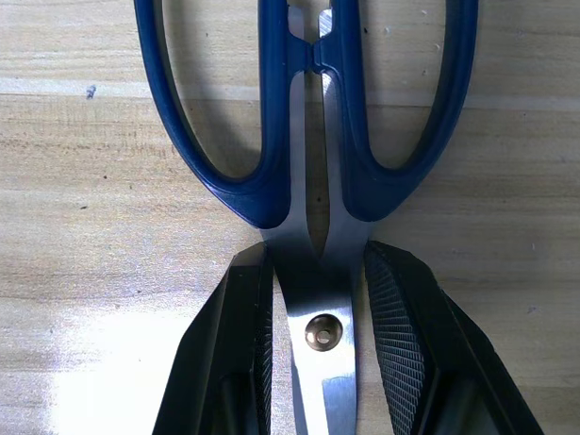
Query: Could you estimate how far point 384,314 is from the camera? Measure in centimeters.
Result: about 9.2 cm
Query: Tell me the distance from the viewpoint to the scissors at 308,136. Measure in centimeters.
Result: about 10.6 cm
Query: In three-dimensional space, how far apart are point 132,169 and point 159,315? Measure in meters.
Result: about 0.043 m
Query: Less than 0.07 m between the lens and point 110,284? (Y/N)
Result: N
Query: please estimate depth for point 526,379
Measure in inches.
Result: about 4.3 in
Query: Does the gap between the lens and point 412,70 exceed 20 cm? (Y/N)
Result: N
